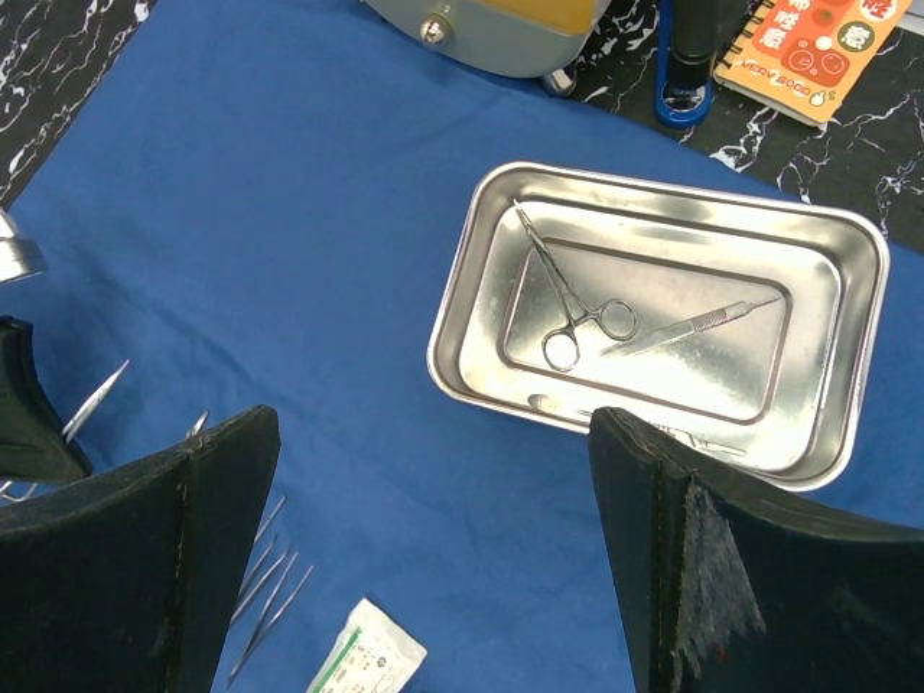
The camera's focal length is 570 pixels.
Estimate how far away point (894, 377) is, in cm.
32.8
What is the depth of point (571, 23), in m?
0.32
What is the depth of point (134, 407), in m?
0.45
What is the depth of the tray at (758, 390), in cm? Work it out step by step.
Actual size: about 23.9 cm
Edges: (455, 259), (868, 362)
Size in pixels = sqrt((868 - 455)^2 + (362 - 259)^2) = 426 px
Depth = focal length * actual size / size in pixels = 570 * 23.9 / 426 = 32.0 cm
